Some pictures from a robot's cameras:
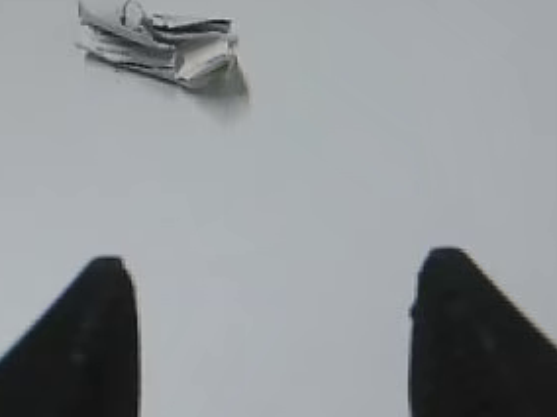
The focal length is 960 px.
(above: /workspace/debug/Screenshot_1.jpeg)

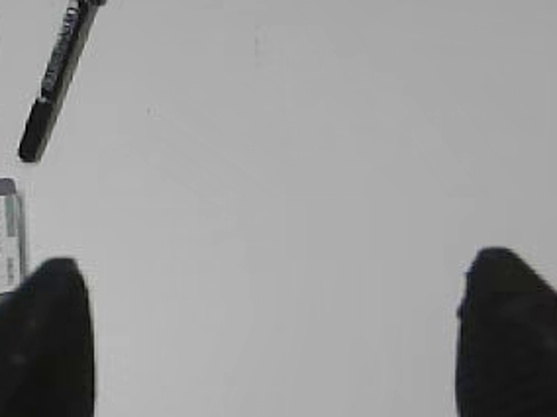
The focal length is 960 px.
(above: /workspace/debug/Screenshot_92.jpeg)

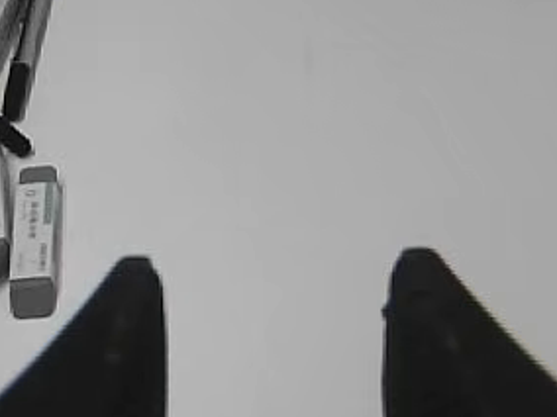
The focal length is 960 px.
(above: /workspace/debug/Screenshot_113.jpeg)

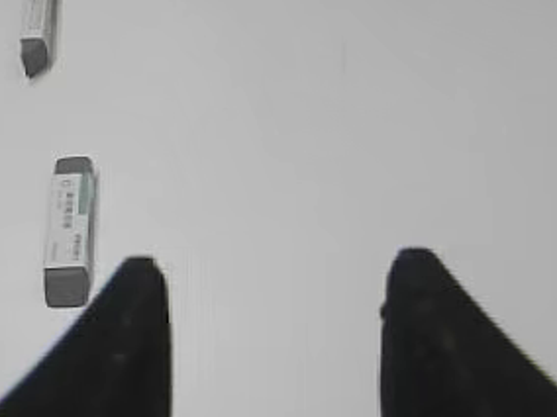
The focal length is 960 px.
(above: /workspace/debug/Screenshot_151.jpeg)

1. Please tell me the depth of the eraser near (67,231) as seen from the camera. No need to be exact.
About 36 centimetres.
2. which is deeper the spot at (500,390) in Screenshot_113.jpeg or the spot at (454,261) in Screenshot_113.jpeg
The spot at (454,261) in Screenshot_113.jpeg is the more distant one.
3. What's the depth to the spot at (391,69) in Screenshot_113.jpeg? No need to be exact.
42 centimetres or so.
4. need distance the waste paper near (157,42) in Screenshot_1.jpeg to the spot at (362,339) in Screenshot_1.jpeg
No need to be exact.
My estimate is 15 centimetres.
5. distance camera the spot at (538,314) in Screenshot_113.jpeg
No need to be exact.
Its depth is about 36 centimetres.
